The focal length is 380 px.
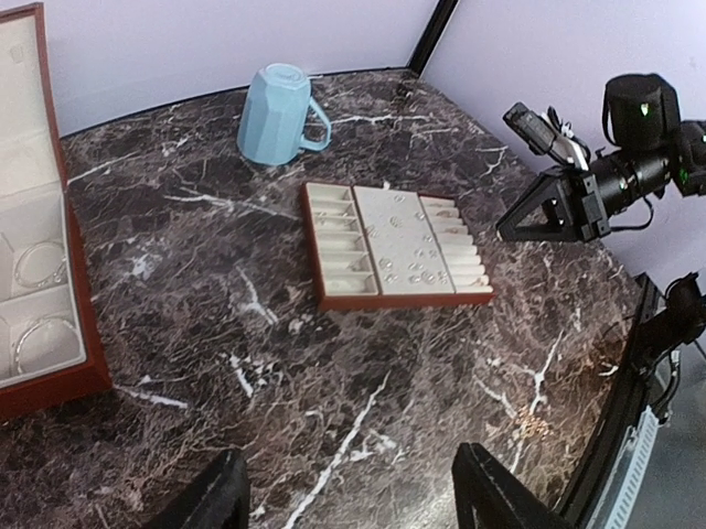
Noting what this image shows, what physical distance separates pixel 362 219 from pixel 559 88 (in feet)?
1.90

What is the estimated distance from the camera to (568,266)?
1.781 feet

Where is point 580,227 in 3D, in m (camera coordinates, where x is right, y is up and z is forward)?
(0.223, 0.036, 0.307)

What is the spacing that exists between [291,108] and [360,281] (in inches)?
8.27

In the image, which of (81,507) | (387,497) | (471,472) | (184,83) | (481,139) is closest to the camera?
(471,472)

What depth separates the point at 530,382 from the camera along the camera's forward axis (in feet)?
1.27

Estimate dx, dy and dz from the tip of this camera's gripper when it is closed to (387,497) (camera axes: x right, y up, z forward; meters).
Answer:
(0.034, -0.141, 0.184)

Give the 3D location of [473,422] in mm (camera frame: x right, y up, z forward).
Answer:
(129, -156, 340)

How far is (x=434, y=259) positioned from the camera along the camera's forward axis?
0.42m

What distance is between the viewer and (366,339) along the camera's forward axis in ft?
1.18

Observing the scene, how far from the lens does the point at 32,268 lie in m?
0.28

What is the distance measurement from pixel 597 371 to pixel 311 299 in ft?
1.33

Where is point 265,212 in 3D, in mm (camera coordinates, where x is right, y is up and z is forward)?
(-88, 60, 414)

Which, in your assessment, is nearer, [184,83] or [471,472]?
[471,472]

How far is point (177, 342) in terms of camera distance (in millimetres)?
301

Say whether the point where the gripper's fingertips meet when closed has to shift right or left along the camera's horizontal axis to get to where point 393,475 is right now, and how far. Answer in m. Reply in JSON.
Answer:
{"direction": "right", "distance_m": 0.040}

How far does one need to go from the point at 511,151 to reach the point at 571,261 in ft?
0.91

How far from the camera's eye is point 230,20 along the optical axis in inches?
17.85

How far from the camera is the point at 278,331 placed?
33.8 cm

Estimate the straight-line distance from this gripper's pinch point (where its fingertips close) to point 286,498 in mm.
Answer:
212

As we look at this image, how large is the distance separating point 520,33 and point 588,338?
0.63 m

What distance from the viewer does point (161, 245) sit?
0.35m

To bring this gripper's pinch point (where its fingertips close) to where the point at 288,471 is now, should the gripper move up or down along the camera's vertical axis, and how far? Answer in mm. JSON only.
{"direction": "down", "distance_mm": 109}

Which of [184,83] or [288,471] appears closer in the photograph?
[288,471]

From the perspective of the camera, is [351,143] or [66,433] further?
[351,143]

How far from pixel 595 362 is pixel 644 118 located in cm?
34.2

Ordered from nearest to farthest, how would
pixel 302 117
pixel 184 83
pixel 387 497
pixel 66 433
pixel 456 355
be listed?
pixel 66 433, pixel 387 497, pixel 456 355, pixel 302 117, pixel 184 83
